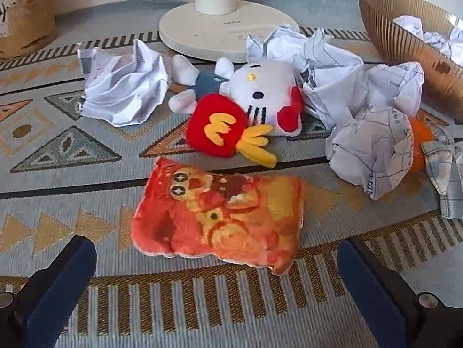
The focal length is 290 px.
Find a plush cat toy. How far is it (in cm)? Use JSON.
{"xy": [263, 87], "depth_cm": 17.7}
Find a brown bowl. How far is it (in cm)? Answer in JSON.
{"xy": [454, 92], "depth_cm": 17.4}
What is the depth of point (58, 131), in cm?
20.0
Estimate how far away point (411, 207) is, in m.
0.16
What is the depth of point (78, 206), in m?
0.16
